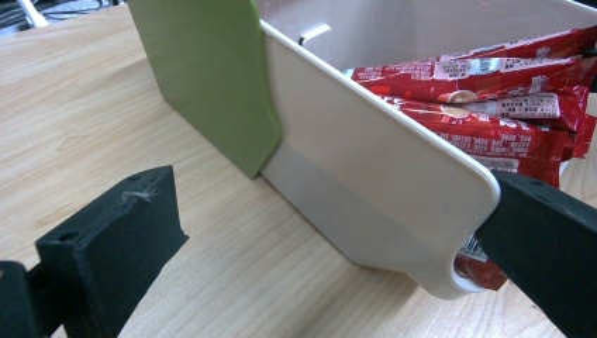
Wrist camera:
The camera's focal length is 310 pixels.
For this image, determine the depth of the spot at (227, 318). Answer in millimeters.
~159 mm

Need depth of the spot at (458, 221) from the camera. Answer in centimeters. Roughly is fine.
~9 cm

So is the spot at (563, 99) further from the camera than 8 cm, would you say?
yep

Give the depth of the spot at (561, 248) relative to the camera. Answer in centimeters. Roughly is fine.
~6 cm

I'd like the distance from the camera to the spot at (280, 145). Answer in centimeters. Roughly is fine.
~16 cm

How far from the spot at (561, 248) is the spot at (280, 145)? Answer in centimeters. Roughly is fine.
~12 cm

